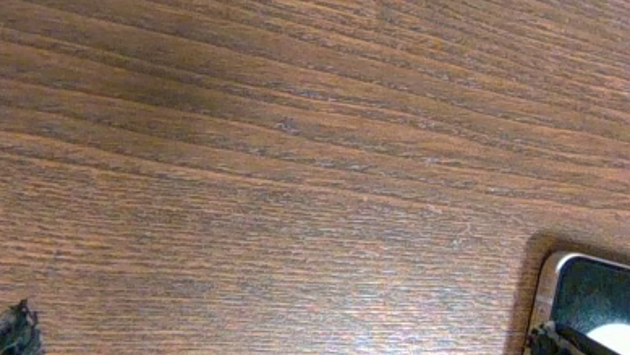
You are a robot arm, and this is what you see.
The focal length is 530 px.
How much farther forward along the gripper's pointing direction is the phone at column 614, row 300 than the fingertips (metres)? 0.070
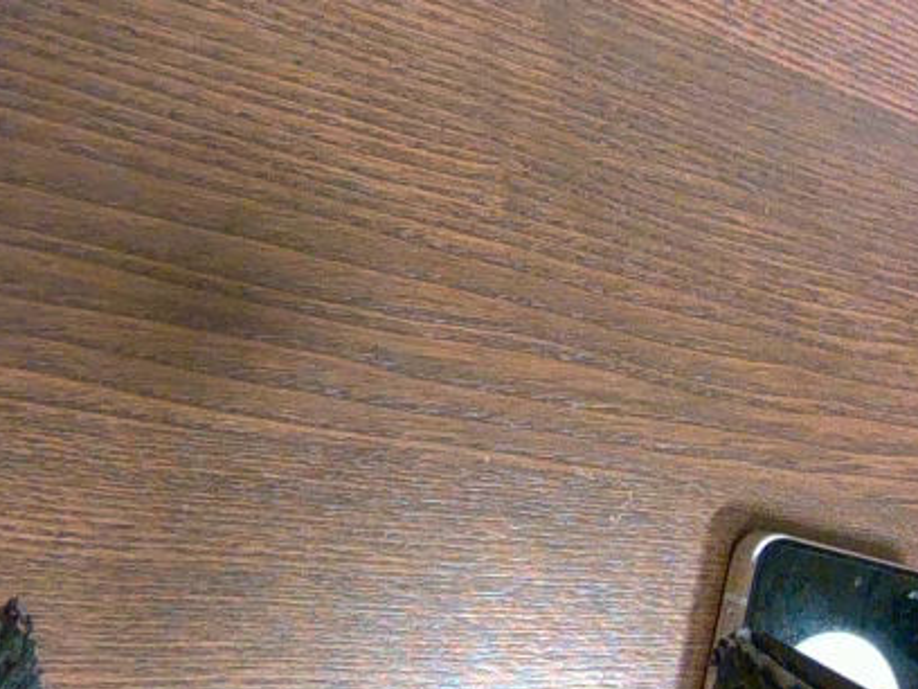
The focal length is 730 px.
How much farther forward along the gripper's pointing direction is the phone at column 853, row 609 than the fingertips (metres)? 0.071
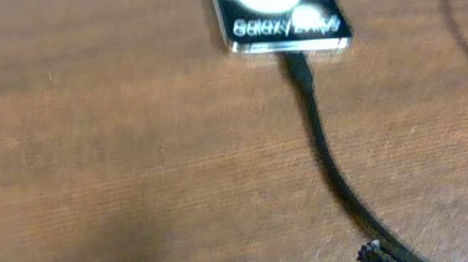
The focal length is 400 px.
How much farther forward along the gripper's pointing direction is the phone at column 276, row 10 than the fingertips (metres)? 0.157
